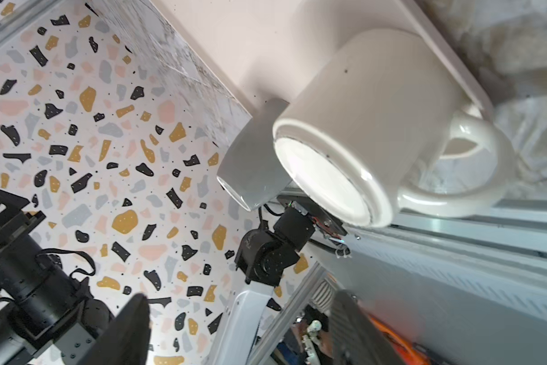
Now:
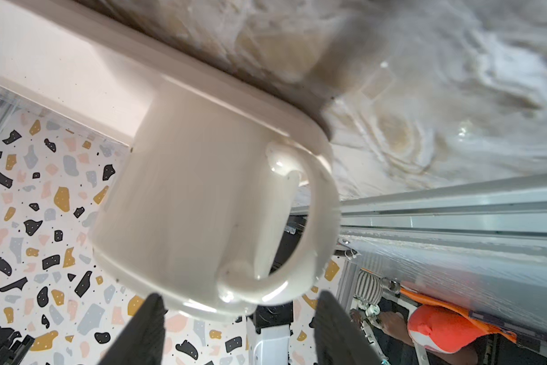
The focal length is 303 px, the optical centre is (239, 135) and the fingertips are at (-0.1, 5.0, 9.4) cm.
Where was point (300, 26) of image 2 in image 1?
out of view
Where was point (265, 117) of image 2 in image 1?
[473, 91]
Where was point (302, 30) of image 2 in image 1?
out of view
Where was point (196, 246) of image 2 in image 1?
[391, 154]
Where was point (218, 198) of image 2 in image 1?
[420, 131]
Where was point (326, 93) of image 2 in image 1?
[525, 91]
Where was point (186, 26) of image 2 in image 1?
out of view
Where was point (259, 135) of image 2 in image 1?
[453, 102]
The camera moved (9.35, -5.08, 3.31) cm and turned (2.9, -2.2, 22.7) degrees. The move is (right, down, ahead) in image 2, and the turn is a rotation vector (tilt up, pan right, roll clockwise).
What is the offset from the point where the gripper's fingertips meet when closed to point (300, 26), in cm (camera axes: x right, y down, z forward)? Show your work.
In image 1: out of view, so can't triangulate
Depth ≈ 8.2 cm
Right of the camera ≈ 1.7 cm
Down from the camera ≈ -2.8 cm
From the fingertips = (right, down, depth) - fingertips = (1.7, -2.8, 8.2) - (-0.1, 5.0, 9.4) = (1.8, -7.8, -1.2) cm
Is that point where the fingertips would close? no
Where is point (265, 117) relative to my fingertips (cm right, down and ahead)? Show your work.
In image 1: (473, 91)
Lens distortion: small
Corrected for the turn = (473, 91) rotated by (-2.9, 2.2, -22.7) degrees = (455, 15)
Disparity in x = 455 - 265 = 190 px
Pixels from centre = 455 - 239 = 216 px
Depth = (focal length × move right - pixels from centre × move ahead) / disparity = (303 × 9.35 - 216 × 3.31) / 190 = (2833.05 - 714.96) / 190 = 2118.09 / 190 = 11.1 cm
Right of the camera = (x - centre x) × depth / focal length = (265 - 239) × 11.1 / 303 = 1.0 cm
Down from the camera = (y - centre y) × depth / focal length = (117 - 135) × 11.1 / 303 = -0.7 cm
From the fingertips = (right, down, depth) - fingertips = (1.0, -0.7, 11.1) - (-0.1, 5.0, 9.4) = (1.1, -5.7, 1.7) cm
Is that point where the fingertips would close? no
